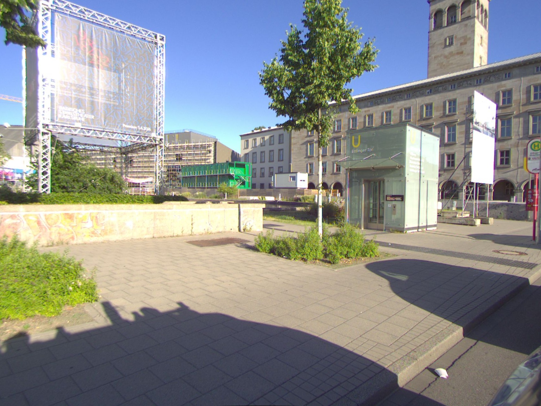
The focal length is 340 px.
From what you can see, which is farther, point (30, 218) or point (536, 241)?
point (536, 241)

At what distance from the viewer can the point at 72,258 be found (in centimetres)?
631

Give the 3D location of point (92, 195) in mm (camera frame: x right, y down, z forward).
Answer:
(-7147, -283, 13243)

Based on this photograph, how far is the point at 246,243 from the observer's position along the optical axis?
8.95 meters

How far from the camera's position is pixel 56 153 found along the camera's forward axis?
15089mm

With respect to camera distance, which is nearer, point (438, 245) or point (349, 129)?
point (438, 245)

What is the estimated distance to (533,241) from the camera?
35.9 ft

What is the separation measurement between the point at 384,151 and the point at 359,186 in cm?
180

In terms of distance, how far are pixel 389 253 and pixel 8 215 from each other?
878 centimetres

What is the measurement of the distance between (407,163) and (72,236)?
11774mm

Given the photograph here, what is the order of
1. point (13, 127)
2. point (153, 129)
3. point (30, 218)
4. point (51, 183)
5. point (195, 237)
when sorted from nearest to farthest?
1. point (30, 218)
2. point (195, 237)
3. point (13, 127)
4. point (51, 183)
5. point (153, 129)

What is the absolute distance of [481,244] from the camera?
402 inches

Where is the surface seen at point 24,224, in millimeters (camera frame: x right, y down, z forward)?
(-5465, 449, 7279)

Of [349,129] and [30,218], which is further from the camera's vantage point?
[349,129]

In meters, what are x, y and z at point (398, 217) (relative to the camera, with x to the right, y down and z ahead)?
(5.13, 0.53, 13.70)

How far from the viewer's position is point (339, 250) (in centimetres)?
732

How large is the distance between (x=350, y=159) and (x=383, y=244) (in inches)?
203

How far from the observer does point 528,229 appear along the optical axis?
635 inches

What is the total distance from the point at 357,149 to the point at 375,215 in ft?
11.0

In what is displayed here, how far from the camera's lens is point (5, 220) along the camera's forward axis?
23.1 ft

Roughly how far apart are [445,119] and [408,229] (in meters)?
48.7

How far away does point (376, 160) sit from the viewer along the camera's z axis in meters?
13.7

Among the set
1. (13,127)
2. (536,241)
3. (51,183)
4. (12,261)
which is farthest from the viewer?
(51,183)
